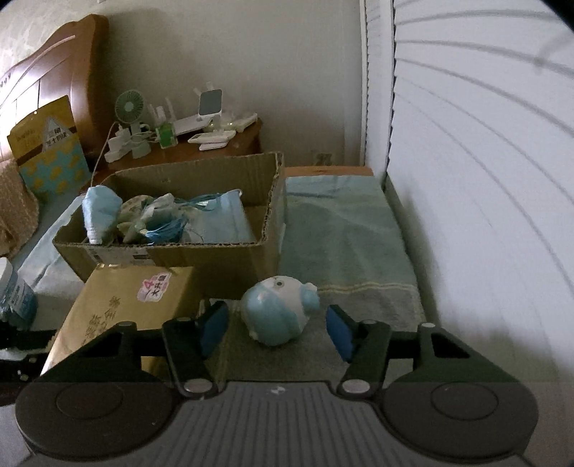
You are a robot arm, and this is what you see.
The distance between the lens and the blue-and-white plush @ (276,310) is 160 mm.
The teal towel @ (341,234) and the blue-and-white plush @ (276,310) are 127 mm apart.
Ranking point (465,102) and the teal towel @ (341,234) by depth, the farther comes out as the teal towel @ (341,234).
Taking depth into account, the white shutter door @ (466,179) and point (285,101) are 760 mm apart.
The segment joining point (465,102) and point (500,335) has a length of 151 mm.
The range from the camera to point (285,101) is 770 mm.
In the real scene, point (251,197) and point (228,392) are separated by 257 mm, point to point.
